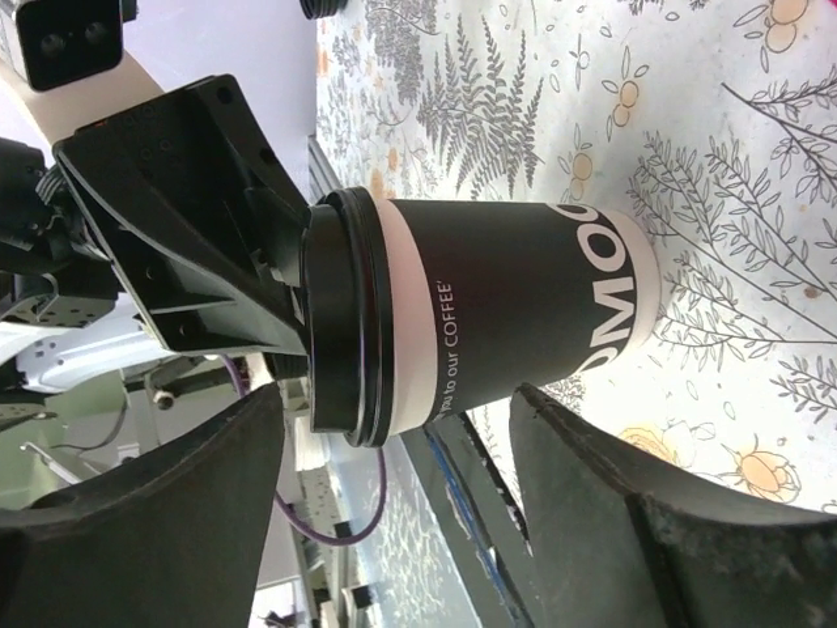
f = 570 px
> Judging by the image, how wide do you think the cup at column 476, row 297 is? Use cm. Leave out the unit.
7.2
> From where this photo was taken, how far away is the cup at column 476, row 297? Use cm. Leave out the unit.
17.8
